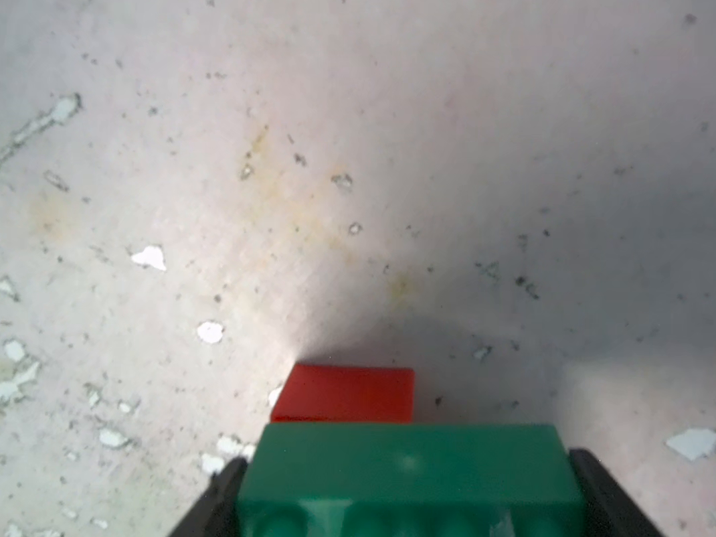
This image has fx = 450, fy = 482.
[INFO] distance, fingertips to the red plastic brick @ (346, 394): 18mm
